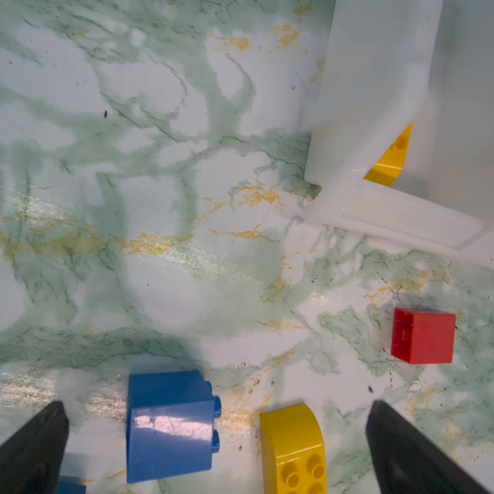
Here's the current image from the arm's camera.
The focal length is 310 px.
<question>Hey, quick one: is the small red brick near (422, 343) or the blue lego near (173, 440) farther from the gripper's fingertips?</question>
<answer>the small red brick</answer>
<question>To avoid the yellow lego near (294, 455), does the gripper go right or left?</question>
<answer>left</answer>
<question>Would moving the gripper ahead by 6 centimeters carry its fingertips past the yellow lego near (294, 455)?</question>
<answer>yes</answer>
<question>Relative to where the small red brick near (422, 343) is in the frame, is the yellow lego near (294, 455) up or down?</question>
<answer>down</answer>
